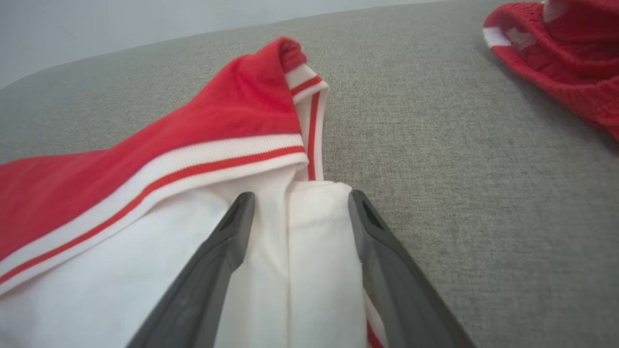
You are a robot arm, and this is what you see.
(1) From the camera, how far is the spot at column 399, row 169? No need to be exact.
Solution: 112 millimeters.
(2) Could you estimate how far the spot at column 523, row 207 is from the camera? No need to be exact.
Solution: 94 millimeters.
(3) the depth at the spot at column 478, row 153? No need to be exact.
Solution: 110 millimeters.
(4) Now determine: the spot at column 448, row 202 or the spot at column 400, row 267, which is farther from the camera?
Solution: The spot at column 448, row 202.
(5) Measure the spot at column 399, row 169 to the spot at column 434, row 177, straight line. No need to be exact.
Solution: 15 millimeters.
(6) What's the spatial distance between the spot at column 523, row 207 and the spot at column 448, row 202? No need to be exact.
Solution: 29 millimeters.
